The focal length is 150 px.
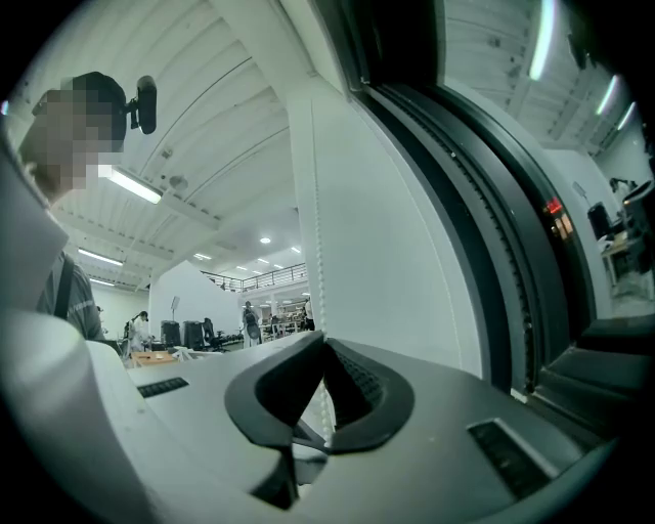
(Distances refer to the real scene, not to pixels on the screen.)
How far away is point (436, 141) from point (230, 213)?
2417 millimetres

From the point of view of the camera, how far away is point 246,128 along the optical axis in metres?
1.02

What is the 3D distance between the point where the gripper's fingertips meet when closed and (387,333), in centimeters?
14.3

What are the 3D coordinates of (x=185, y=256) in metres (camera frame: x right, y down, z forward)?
(-2.612, -0.072, 2.329)

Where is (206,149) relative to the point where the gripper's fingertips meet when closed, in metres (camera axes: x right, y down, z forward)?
(-1.118, -1.101, 0.956)

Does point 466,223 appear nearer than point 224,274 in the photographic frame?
Yes

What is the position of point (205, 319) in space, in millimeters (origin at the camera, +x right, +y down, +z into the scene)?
(-3421, 1708, 3617)

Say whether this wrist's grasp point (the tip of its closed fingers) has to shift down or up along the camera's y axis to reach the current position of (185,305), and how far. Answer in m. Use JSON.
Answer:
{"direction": "down", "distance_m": 1.186}

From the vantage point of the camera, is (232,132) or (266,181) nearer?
(232,132)

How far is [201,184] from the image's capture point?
1.40 meters

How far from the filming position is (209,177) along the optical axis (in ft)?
4.46

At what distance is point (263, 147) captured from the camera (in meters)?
1.25

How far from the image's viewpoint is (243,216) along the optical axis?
1925 millimetres

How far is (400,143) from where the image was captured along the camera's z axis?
238 mm

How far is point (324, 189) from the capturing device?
30.3cm

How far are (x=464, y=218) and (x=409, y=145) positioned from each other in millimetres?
167

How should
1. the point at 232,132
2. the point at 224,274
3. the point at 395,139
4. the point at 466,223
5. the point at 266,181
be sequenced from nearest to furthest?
the point at 466,223, the point at 395,139, the point at 232,132, the point at 266,181, the point at 224,274

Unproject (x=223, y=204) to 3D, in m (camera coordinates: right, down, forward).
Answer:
(-1.358, -0.754, 1.796)

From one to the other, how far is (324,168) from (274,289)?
14.598ft

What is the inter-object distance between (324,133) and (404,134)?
218 millimetres

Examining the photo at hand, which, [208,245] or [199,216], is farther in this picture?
[208,245]

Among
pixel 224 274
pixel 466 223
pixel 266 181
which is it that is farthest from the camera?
pixel 224 274

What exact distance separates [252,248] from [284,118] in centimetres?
319.5

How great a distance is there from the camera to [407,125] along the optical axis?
8.62 inches

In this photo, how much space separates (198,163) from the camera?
1.15 m

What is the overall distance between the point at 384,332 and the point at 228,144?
5.842 feet

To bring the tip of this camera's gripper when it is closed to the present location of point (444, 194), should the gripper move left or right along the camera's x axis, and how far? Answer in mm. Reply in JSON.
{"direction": "right", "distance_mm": 188}
